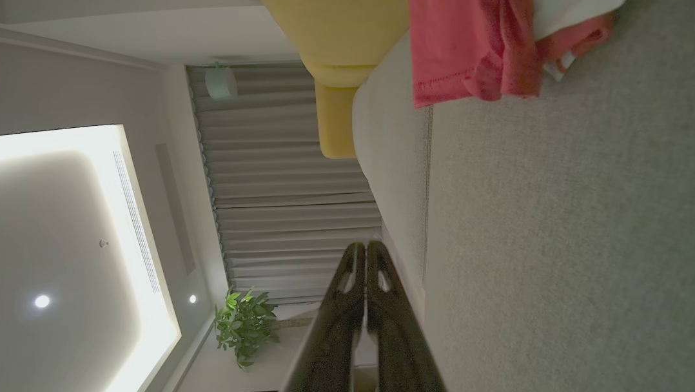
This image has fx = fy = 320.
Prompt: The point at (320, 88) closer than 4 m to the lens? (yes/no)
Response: Yes.

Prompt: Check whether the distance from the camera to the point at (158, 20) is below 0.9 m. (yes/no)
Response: No.

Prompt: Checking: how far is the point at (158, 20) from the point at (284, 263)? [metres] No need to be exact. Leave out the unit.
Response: 2.9

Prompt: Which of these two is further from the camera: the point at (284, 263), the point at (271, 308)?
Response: point at (284, 263)

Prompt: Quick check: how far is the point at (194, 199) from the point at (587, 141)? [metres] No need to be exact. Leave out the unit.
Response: 4.1

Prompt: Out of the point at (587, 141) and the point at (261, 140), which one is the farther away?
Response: point at (261, 140)

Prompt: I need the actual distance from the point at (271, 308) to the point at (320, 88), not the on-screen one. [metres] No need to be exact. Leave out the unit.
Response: 2.3

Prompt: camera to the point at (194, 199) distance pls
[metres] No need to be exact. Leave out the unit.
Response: 3.8

